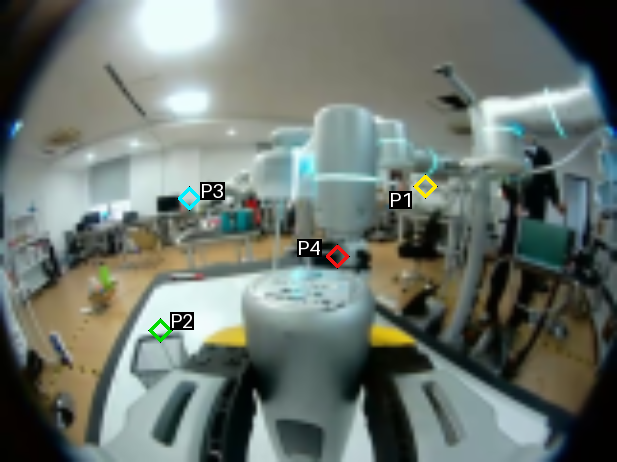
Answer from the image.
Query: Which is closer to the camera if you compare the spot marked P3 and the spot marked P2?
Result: the spot marked P2
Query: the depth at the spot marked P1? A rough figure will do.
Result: 11 feet
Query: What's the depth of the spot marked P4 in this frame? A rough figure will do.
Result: 1 foot
